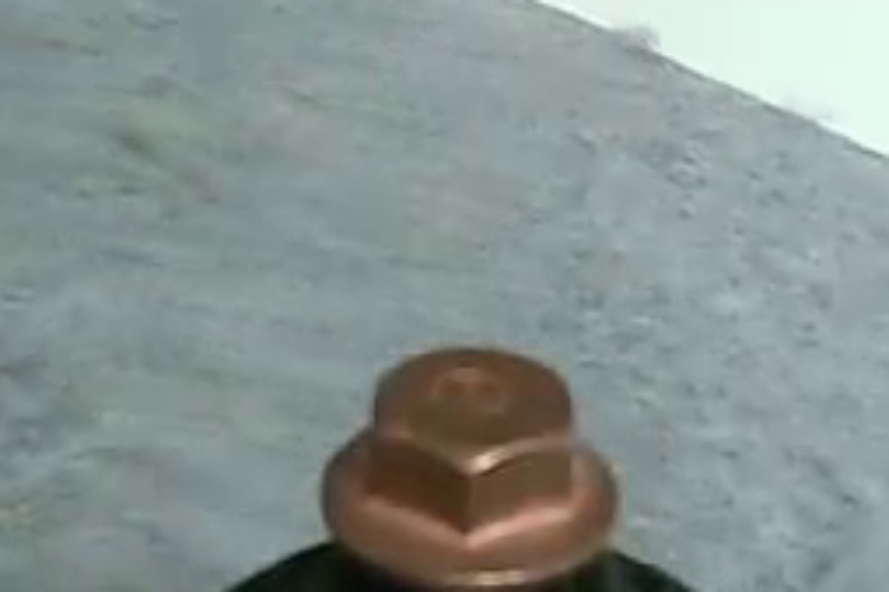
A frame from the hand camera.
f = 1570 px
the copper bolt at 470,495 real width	1.9 centimetres
